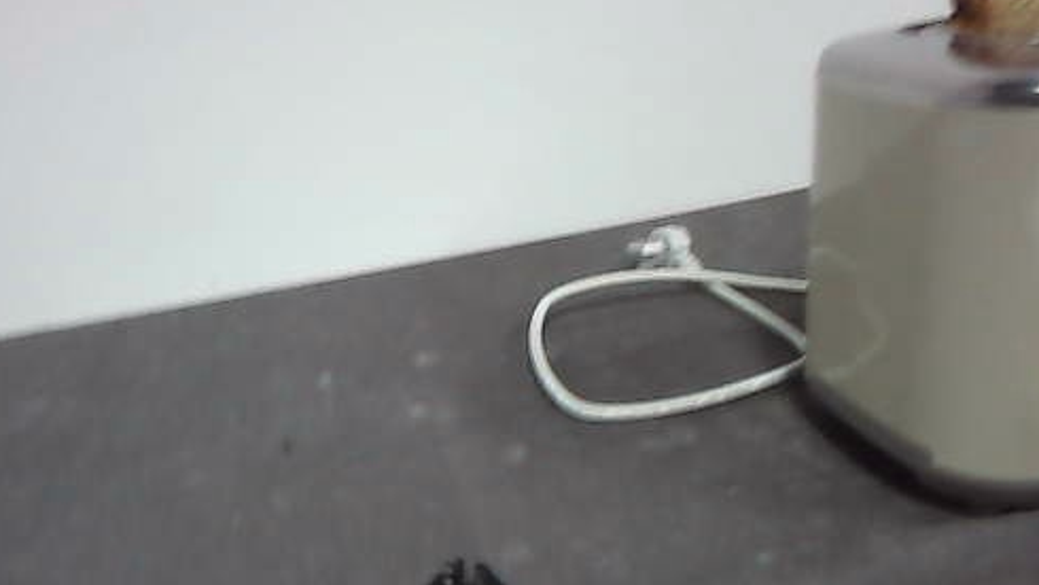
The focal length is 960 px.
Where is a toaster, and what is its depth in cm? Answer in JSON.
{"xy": [970, 157], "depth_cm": 34.1}
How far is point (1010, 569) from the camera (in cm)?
37.2
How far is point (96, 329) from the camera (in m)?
0.747
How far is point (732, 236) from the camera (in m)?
0.763
